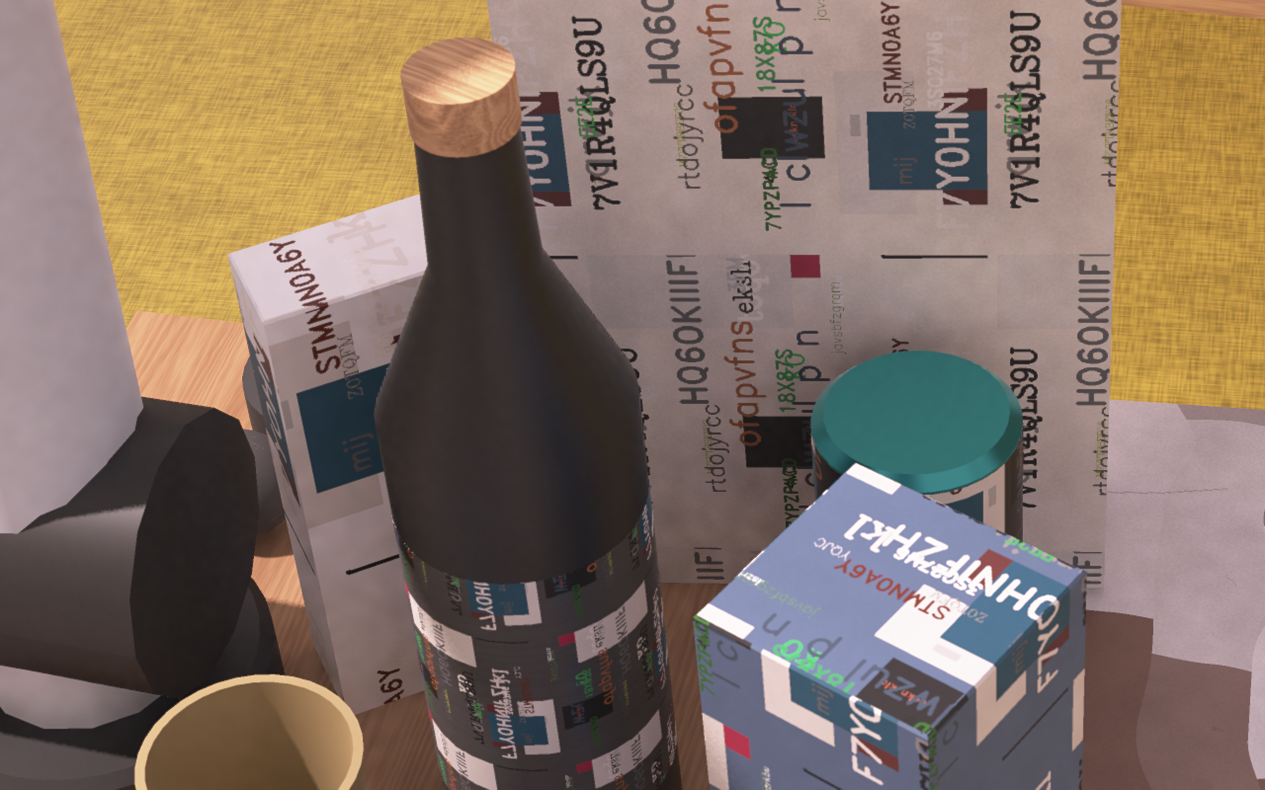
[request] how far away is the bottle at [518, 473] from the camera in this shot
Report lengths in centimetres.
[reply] I'd estimate 82.5 cm.
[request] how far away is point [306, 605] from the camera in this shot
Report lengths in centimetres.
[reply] I'd estimate 103.1 cm.
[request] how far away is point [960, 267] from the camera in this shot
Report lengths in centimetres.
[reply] I'd estimate 95.0 cm.
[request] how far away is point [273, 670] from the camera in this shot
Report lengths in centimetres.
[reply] I'd estimate 100.7 cm.
